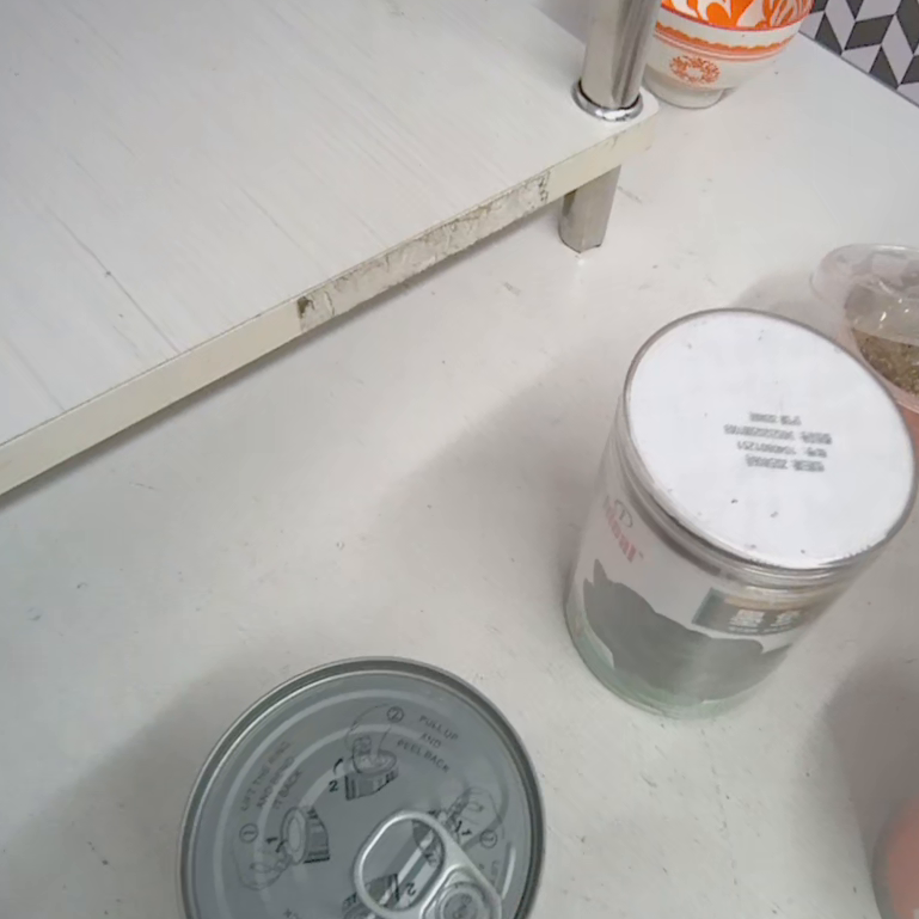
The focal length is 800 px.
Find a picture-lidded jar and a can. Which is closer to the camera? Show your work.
Picture-lidded jar: at (759, 459), depth ≈ 21.3 cm
Can: at (361, 832), depth ≈ 16.7 cm
Compare the depths: 16.7 < 21.3
Closer: can
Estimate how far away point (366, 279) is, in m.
0.278
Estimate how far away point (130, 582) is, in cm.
27.0
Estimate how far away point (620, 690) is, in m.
0.271
